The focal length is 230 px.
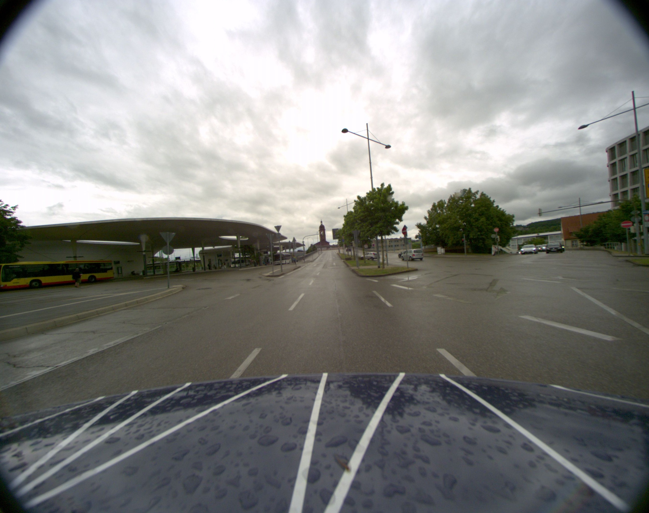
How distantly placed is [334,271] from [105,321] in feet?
53.2

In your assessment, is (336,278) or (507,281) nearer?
(507,281)

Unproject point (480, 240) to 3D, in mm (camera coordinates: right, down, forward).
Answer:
(26689, -3279, 39365)

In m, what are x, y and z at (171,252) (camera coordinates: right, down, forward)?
(-9.50, -0.39, 14.02)

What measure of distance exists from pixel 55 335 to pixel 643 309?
48.0 ft

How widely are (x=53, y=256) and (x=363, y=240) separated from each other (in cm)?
5317

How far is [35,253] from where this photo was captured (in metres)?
37.1

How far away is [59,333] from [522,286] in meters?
15.2

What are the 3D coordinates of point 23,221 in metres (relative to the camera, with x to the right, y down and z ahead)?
(-35.42, -4.43, 26.67)

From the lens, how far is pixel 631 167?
4926 cm

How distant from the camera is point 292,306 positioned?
8025 millimetres

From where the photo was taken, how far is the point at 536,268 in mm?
15009

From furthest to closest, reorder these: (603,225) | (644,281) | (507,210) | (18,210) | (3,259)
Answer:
(507,210) > (603,225) > (18,210) > (3,259) > (644,281)

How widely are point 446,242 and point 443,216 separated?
9.77 meters

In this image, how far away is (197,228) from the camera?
1332 inches

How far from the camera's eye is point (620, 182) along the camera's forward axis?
170 feet

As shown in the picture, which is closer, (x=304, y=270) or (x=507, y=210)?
(x=304, y=270)

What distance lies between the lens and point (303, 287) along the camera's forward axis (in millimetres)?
12385

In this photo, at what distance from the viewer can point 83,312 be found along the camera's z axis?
772cm

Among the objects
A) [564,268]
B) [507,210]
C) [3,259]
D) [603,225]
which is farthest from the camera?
[507,210]

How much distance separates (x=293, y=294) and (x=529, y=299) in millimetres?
8471

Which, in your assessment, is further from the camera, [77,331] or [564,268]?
[564,268]

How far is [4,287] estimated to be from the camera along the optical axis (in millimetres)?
23046
